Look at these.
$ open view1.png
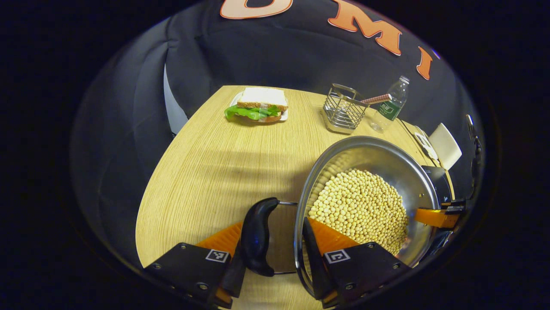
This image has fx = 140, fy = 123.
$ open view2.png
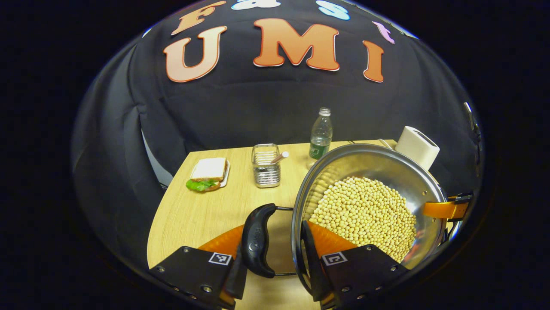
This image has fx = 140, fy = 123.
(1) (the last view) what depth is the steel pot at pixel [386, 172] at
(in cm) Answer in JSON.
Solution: {"result_cm": 18.6}
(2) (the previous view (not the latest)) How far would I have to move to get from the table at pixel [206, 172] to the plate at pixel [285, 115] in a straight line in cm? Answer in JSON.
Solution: {"result_cm": 20.4}
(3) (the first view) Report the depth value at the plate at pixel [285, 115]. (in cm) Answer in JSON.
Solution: {"result_cm": 28.4}
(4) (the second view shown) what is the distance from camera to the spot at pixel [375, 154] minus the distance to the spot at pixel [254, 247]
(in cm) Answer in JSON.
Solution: {"result_cm": 9.8}
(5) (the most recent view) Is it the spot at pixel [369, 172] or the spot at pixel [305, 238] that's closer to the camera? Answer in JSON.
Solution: {"result": "spot at pixel [305, 238]"}
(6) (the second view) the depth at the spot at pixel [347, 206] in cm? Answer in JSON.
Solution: {"result_cm": 16.2}
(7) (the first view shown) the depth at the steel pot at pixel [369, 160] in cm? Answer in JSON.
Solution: {"result_cm": 19.0}
